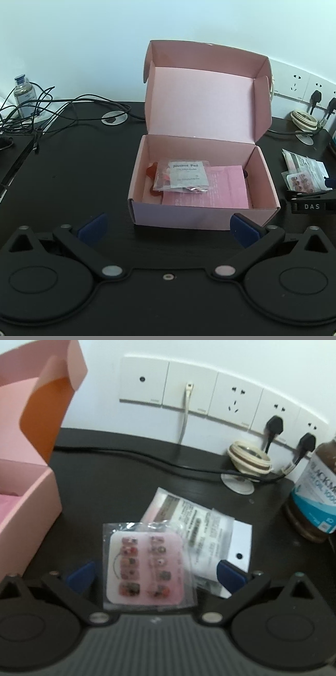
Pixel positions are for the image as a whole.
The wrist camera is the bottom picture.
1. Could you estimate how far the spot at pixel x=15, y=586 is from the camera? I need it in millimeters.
61 mm
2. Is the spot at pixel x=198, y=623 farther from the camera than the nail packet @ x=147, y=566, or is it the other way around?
The nail packet @ x=147, y=566
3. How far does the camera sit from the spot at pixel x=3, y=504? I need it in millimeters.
149 mm
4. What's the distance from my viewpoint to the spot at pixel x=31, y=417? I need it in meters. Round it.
0.11 m
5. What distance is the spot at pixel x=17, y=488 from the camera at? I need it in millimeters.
174 mm
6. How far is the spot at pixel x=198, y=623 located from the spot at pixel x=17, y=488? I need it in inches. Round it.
9 in
